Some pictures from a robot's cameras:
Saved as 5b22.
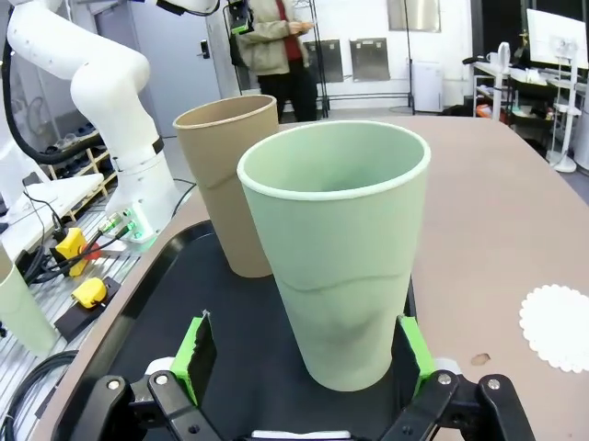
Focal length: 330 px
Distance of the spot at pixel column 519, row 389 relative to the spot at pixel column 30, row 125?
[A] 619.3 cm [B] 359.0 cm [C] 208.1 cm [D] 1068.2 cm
B
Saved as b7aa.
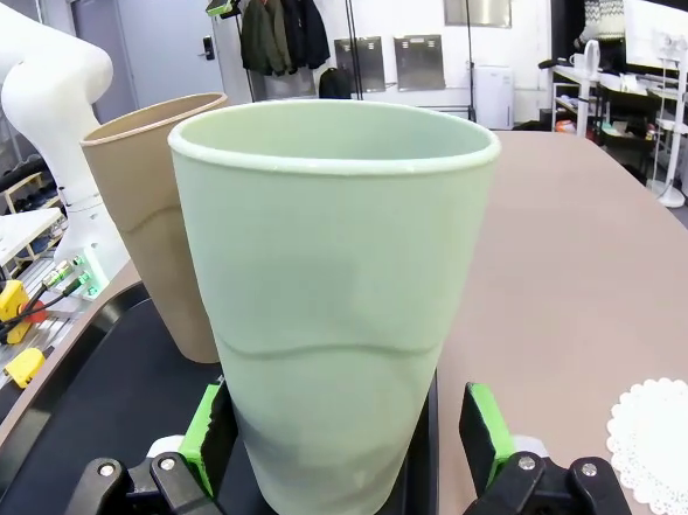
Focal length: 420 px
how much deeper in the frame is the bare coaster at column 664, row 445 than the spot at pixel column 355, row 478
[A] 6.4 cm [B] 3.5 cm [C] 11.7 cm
B
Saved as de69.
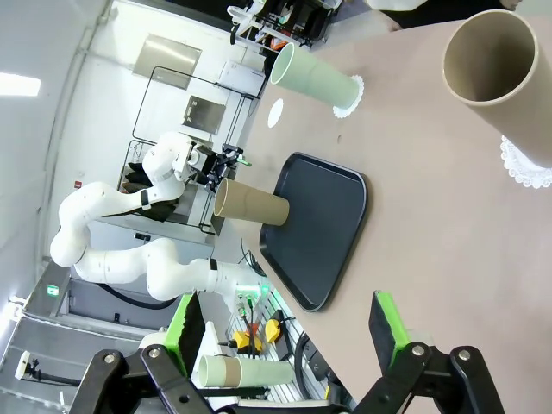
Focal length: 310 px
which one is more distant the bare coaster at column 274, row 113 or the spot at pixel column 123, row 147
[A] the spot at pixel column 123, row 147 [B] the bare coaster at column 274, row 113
A
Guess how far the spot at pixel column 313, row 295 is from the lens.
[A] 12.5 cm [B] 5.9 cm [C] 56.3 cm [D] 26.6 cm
C
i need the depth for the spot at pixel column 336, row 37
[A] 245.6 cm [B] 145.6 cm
A
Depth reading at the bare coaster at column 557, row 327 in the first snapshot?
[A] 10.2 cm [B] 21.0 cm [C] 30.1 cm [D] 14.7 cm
B
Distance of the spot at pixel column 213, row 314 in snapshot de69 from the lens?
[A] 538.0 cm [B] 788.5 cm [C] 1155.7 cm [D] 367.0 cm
D
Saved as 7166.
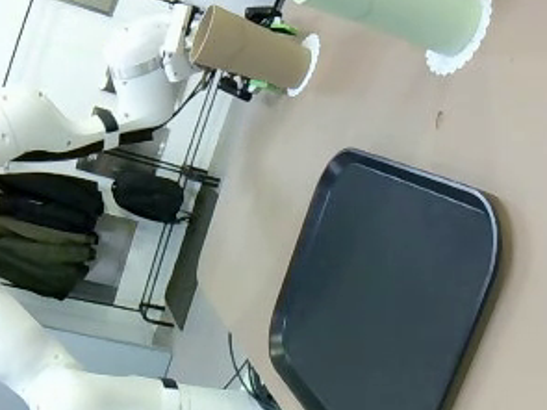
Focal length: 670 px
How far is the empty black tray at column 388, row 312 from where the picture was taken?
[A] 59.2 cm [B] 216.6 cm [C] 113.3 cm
A
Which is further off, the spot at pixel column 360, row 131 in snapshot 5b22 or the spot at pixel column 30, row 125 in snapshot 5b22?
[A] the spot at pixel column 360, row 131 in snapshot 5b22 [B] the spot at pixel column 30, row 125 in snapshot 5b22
B
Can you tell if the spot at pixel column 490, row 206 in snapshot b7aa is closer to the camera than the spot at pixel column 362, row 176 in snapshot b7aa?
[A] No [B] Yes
A
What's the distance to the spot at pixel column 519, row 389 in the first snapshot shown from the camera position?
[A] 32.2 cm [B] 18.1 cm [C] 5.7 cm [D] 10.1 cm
B
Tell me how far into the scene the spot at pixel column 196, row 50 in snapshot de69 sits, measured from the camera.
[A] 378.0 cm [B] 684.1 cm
A
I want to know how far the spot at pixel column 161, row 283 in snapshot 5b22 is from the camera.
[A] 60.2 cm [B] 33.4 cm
B
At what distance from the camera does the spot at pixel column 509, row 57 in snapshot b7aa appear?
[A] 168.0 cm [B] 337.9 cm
B
